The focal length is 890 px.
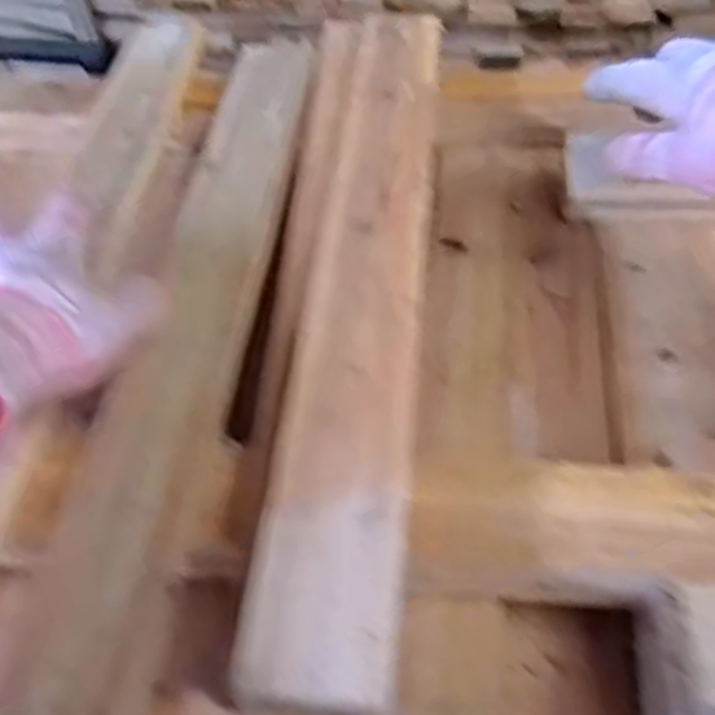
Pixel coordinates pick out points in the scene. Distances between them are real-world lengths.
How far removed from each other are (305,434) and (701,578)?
0.168 metres

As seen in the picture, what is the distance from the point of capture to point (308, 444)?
37.0 cm

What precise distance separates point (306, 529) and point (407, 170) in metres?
0.241

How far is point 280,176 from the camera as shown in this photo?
0.532 meters

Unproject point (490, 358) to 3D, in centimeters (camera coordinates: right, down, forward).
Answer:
(7.2, 0.0, 48.5)

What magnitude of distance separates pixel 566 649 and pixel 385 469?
0.112 meters

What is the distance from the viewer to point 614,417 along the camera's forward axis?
1.500 ft

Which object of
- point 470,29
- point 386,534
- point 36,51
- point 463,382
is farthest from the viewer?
point 36,51

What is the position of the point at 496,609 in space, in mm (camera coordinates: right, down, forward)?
(60, 109, 388)

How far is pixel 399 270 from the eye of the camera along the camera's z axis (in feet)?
1.470

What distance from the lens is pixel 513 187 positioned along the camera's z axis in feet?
1.958

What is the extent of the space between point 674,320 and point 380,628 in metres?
0.274

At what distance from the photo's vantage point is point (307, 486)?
35.6 centimetres

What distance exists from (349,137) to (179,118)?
145 millimetres

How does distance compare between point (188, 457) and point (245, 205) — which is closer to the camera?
point (188, 457)

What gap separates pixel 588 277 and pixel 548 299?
1.23 inches

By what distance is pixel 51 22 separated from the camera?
155.4 centimetres

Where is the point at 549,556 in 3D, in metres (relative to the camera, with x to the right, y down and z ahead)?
(0.079, 0.082, 0.367)

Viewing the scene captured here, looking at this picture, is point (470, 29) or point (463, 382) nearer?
point (463, 382)

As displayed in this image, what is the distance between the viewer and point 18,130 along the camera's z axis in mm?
635

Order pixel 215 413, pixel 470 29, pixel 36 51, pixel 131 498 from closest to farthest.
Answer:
1. pixel 131 498
2. pixel 215 413
3. pixel 470 29
4. pixel 36 51

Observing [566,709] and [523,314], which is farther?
[523,314]

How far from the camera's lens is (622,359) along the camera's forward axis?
1.586 feet
